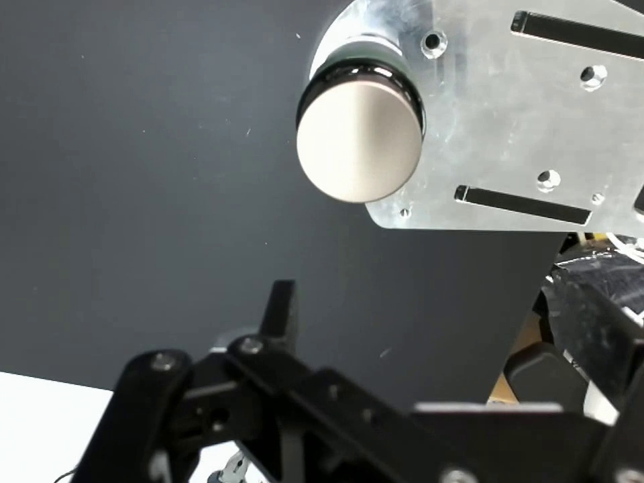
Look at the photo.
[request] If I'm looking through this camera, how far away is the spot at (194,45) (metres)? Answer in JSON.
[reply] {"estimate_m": 0.335}
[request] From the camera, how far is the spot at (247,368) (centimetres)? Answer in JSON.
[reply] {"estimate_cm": 10.7}
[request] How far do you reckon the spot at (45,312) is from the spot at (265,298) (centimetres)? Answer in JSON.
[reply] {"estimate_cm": 20.9}
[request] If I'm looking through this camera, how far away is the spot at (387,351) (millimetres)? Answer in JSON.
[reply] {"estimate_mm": 444}
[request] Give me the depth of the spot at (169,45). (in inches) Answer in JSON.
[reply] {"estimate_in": 13.3}
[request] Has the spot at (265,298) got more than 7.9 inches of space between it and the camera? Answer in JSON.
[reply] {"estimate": true}
